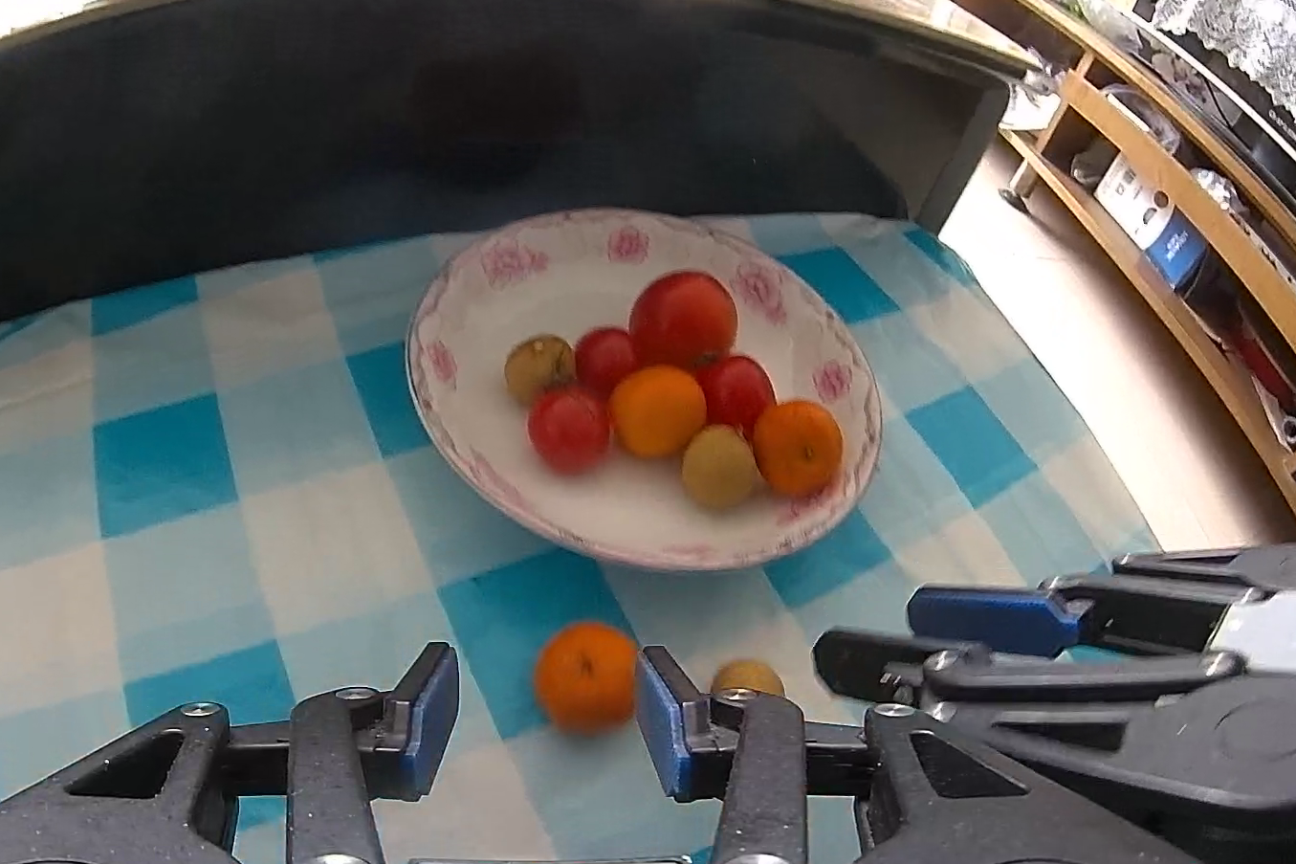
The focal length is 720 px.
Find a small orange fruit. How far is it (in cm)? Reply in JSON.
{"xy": [656, 406], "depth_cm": 24.3}
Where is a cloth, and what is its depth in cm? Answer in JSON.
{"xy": [135, 504], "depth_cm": 23.0}
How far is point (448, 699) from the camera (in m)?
0.129
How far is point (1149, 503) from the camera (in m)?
0.703
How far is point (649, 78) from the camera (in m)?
0.276
